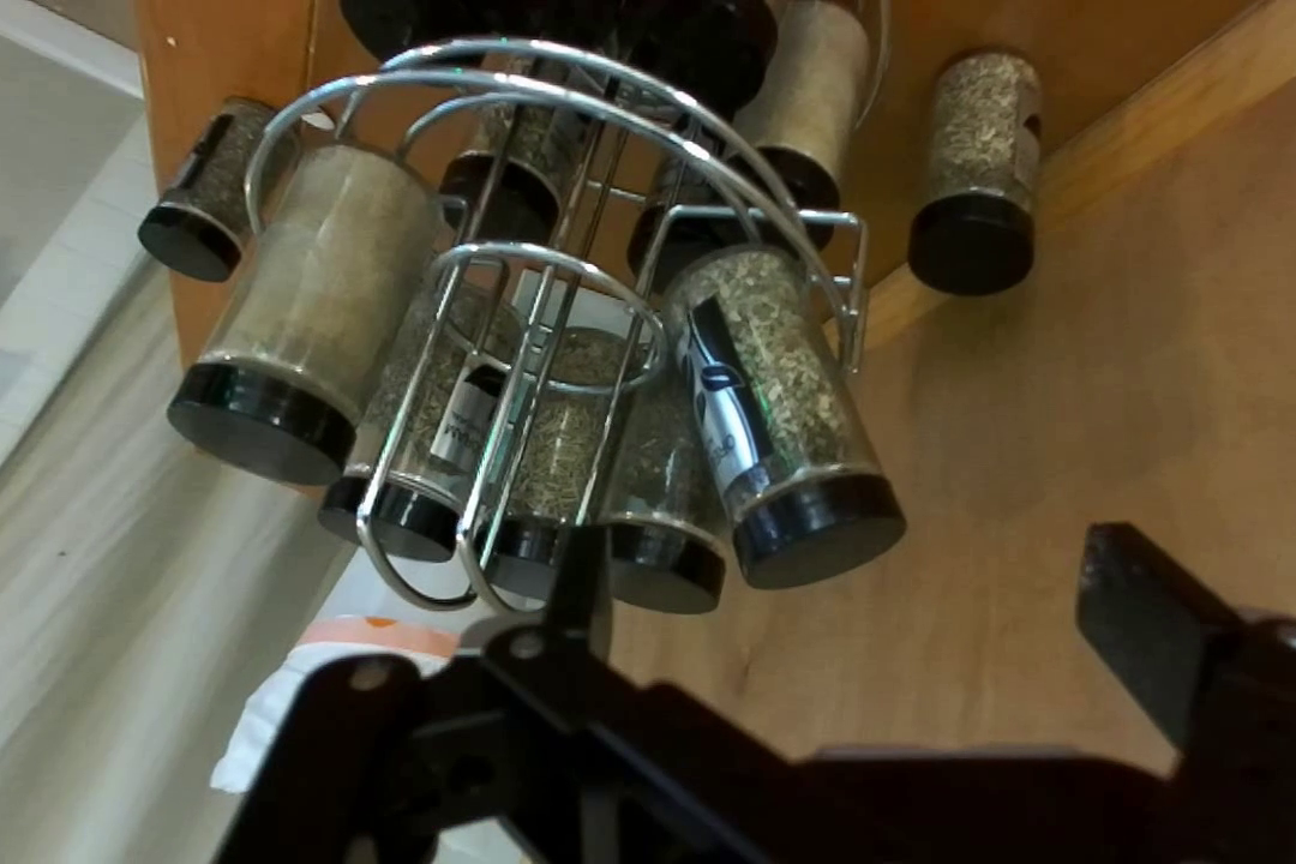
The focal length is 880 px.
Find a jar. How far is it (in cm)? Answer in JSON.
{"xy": [811, 508], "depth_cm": 21.1}
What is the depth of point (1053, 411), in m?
0.316
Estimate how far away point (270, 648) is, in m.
1.486
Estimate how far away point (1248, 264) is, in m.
0.267
